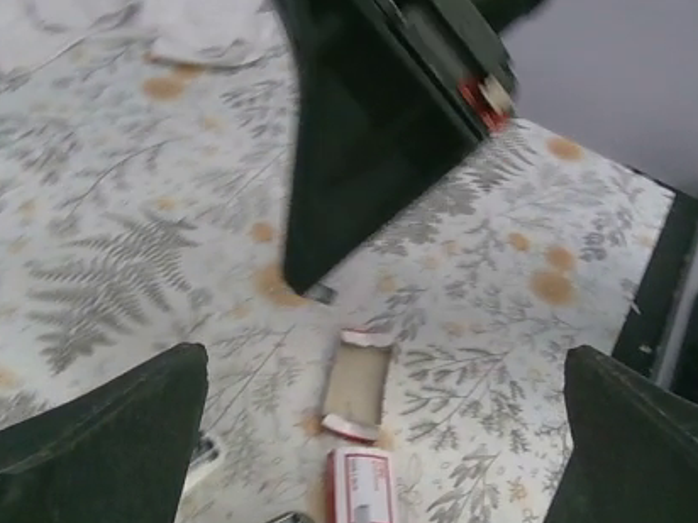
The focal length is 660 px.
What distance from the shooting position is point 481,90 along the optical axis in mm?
210

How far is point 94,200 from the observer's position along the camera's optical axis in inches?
20.55

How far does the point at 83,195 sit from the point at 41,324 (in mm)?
128

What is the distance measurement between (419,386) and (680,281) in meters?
0.291

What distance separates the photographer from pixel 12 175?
1.727ft

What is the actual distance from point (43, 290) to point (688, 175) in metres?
0.669

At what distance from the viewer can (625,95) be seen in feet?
2.363

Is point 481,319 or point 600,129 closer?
point 481,319

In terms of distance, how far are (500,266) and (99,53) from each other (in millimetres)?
441

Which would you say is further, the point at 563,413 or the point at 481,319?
the point at 481,319

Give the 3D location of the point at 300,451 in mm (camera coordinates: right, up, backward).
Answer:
(-29, -115, -401)

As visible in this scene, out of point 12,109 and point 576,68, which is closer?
point 12,109

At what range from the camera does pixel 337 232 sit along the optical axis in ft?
0.756

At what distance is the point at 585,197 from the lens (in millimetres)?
639

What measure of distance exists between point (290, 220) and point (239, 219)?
31.2 cm

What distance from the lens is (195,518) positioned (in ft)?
1.193

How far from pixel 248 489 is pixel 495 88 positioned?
0.893 ft

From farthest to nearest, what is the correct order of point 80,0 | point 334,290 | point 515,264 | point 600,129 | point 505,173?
point 600,129
point 80,0
point 505,173
point 515,264
point 334,290

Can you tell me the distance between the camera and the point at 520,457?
0.422 metres

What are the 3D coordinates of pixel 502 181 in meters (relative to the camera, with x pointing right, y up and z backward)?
(0.149, 0.077, -0.633)

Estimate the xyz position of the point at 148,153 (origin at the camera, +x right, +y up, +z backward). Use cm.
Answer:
(-16.9, 9.1, -57.2)

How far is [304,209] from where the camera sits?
0.750 ft

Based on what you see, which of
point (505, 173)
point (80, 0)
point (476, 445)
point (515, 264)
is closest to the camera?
point (476, 445)
